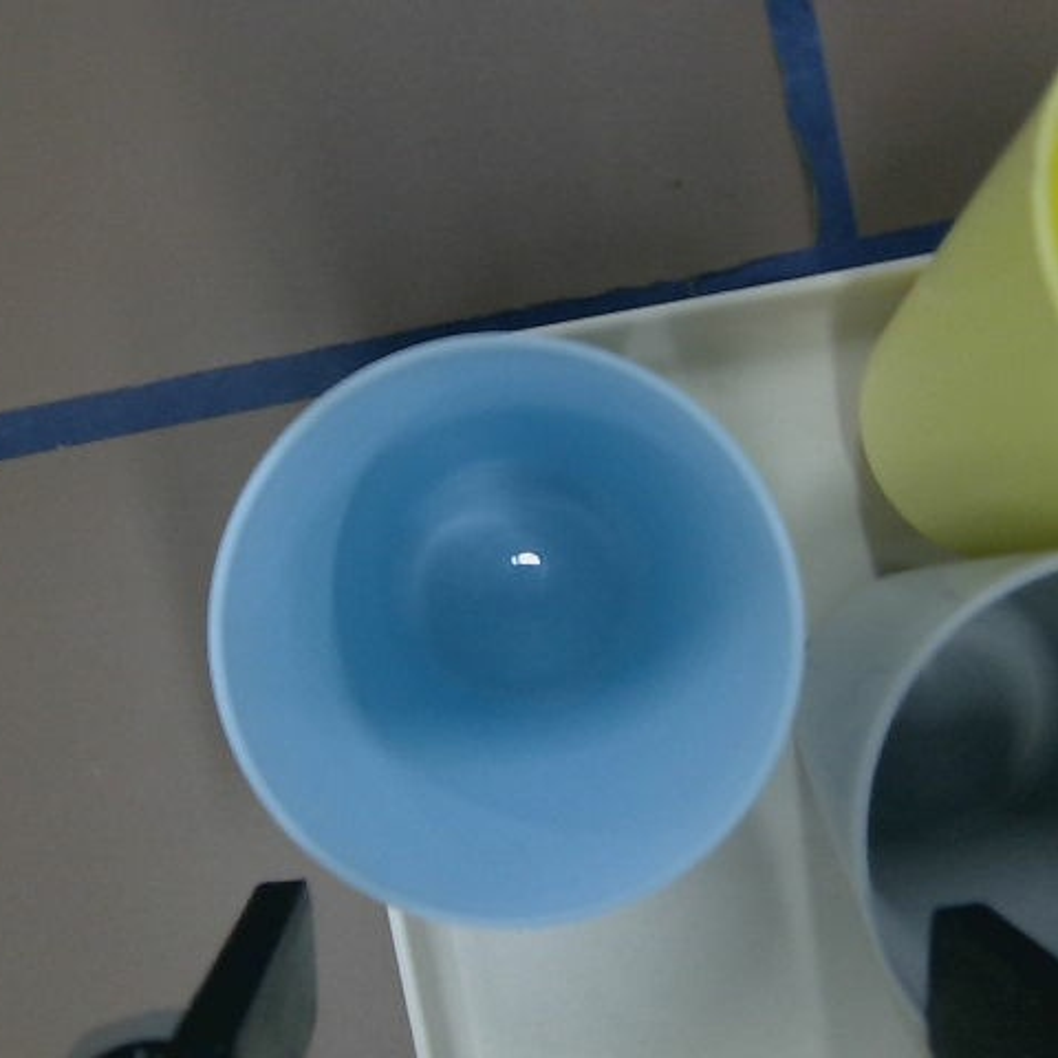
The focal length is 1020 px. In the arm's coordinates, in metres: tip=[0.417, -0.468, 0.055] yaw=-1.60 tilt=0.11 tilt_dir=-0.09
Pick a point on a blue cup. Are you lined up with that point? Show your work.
Blue cup: pixel (510, 627)
Spot straight below the gripper: (597, 806)
Error right in the picture ≈ -0.018 m
Error up in the picture ≈ 0.039 m
Picture right, in the arm's axes = (cos(yaw), sin(yaw)) = (cos(-1.60), sin(-1.60)) = (-0.029, -1.000)
Picture up, in the arm's axes = (-sin(yaw), cos(yaw)) = (1.000, -0.029)
Move = error right * picture right + error up * picture up = -0.018 * (-0.029, -1.000) + 0.039 * (1.000, -0.029) = (0.040, 0.017) m
Target = tip + move = (0.417, -0.468) + (0.040, 0.017) = (0.457, -0.451) m
Distance to move = sqrt(0.040^2 + 0.017^2) = 0.043 m
Lined up (within 0.02 m)? 0.043 >= 0.02, so no
